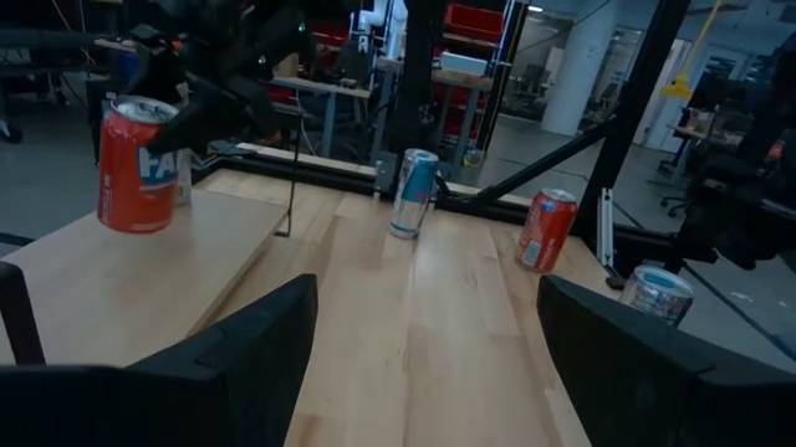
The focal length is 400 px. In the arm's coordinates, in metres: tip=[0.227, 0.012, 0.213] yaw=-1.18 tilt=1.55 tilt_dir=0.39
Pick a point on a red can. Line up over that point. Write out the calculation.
Red can: at (137, 173)
Going straight down, the gripper lands: below the image
Error right in the image ≈ -0.236 m
Error up in the image ≈ 0.251 m
Image right, in the arm's axes = (cos(yaw), sin(yaw)) = (cos(-1.18), sin(-1.18)) = (0.381, -0.925)
Image up, in the arm's axes = (-sin(yaw), cos(yaw)) = (0.925, 0.381)
Move = error right × image right + error up × image up = -0.236 × (0.381, -0.925) + 0.251 × (0.925, 0.381) = (0.142, 0.314) m
Goal = tip + move = (0.227, 0.012) + (0.142, 0.314) = (0.369, 0.326) m
Distance to move = √(0.142² + 0.314²) = 0.345 m
Lined up before moving (within 0.02 m)? 0.345 ≥ 0.02, so no
